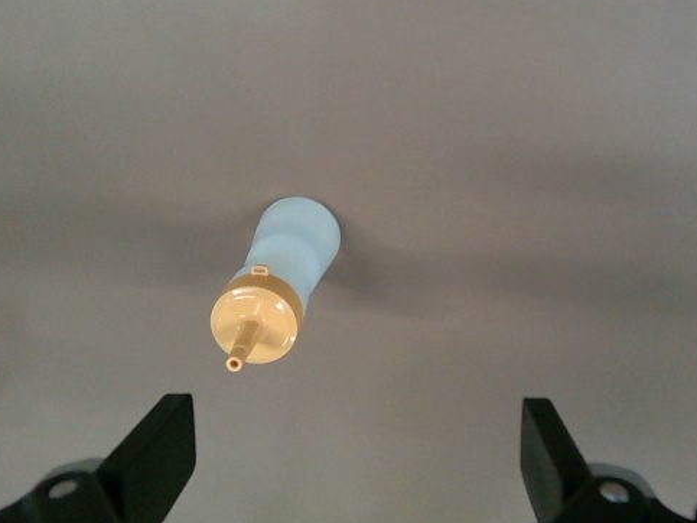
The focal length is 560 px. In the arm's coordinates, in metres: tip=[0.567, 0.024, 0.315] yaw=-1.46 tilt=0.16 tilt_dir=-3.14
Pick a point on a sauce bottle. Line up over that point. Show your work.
Sauce bottle: pixel (280, 276)
Spot straight below the gripper: (388, 175)
Gap right in the picture ≈ -0.063 m
Gap up in the picture ≈ -0.032 m
Picture right, in the arm's axes = (cos(yaw), sin(yaw)) = (cos(-1.46), sin(-1.46)) = (0.111, -0.994)
Picture up, in the arm's axes = (-sin(yaw), cos(yaw)) = (0.994, 0.111)
Move = gap right · picture right + gap up · picture up = -0.063 · (0.111, -0.994) + (-0.032) · (0.994, 0.111) = (-0.039, 0.059) m
Target = tip + move = (0.567, 0.024) + (-0.039, 0.059) = (0.528, 0.083) m
Distance to move = √((-0.039)² + 0.059²) = 0.071 m
Lined up already (within 0.02 m)? 0.071 ≥ 0.02, so no
